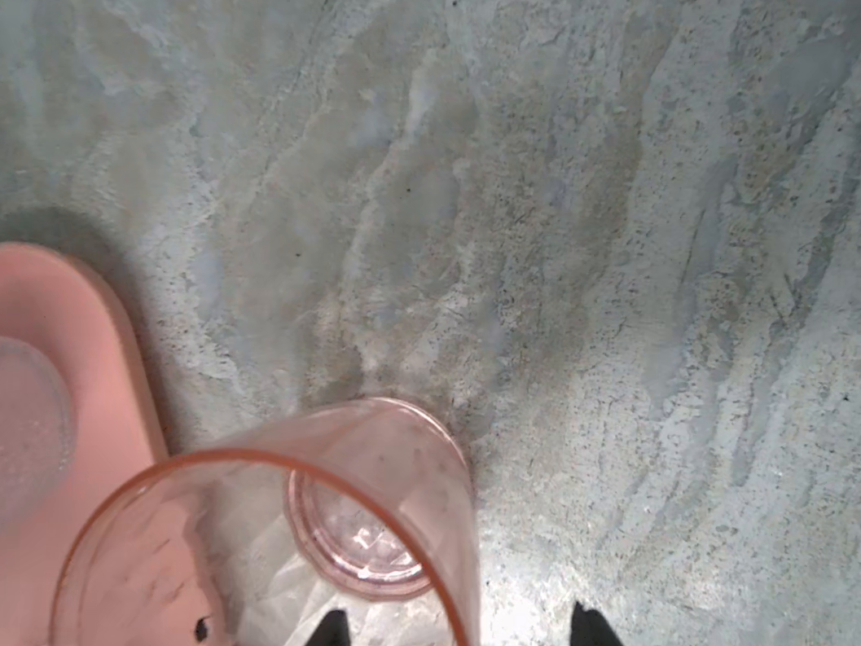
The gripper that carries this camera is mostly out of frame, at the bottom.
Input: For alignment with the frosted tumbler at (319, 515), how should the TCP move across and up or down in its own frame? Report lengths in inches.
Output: 1.6 to the left / 1.4 down
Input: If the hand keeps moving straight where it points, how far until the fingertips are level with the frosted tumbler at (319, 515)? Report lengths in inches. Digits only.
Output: 2.5
